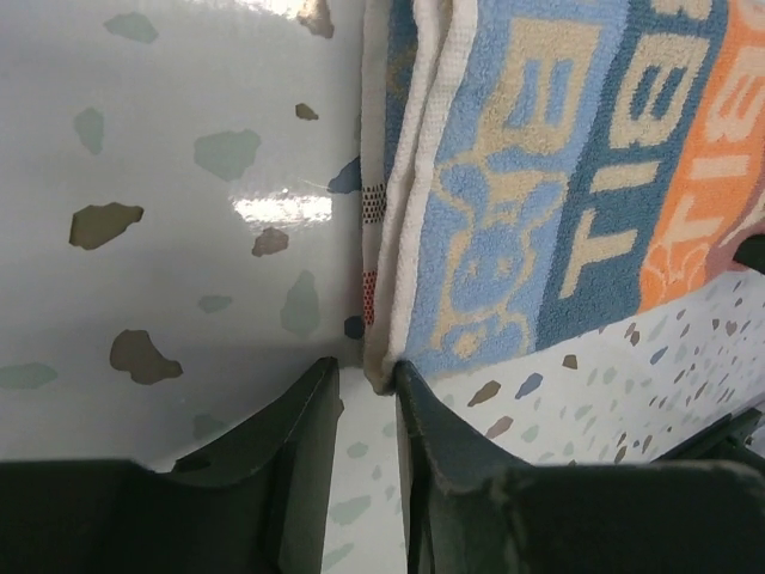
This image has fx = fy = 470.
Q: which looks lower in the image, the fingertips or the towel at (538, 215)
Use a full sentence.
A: In the image, the fingertips appear lower than the towel at (538, 215).
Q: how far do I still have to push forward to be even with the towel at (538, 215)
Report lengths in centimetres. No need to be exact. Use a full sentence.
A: The forward distance from the fingertips along the gripper's axis to the towel at (538, 215) is 4 cm.
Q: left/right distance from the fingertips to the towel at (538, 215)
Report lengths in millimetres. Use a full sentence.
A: The left/right gap between the gripper fingers and the towel at (538, 215) measures 57 mm to the right.
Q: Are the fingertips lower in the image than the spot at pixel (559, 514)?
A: No.
